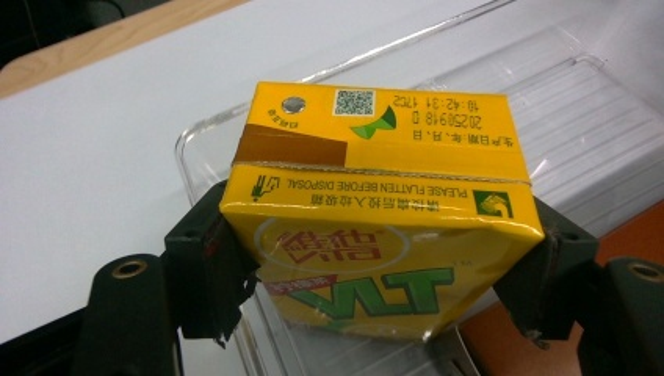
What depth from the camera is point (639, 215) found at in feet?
0.392

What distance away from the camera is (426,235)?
0.073 m

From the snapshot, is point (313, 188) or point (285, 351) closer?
point (313, 188)

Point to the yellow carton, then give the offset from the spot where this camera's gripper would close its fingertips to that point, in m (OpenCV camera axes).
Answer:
(376, 195), offset (0.000, -0.001, -0.038)

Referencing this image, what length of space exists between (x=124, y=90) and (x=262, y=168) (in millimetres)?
239

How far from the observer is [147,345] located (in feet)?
0.167

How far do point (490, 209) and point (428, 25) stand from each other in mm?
233

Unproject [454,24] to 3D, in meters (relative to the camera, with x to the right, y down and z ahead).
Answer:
(0.094, -0.126, 0.259)

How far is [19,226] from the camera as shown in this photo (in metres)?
0.210

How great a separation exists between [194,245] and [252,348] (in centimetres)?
12.0

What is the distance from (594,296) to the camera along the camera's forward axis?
0.066 meters

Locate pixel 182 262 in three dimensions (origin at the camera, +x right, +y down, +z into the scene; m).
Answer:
(-0.030, 0.015, 0.069)

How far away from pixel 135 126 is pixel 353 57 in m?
0.164

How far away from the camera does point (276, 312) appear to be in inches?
6.75

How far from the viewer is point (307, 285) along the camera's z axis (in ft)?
0.335

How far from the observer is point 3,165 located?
9.15 inches

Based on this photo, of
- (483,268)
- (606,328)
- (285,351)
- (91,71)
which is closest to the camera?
(606,328)
